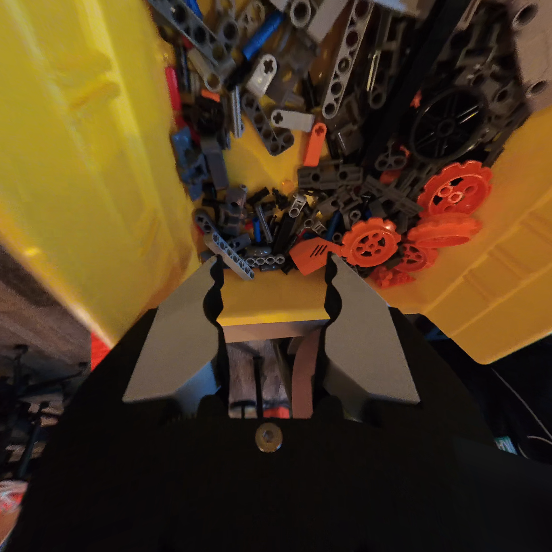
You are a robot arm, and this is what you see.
Depth estimate for the yellow bin near 89,149, please. Answer: Around 5.9 cm.
depth from camera for the black wheel near 448,125 Answer: Roughly 10.6 cm.
How far is the orange panel near 310,254 to the yellow bin near 89,149? Answer: Roughly 14.0 cm in a straight line.
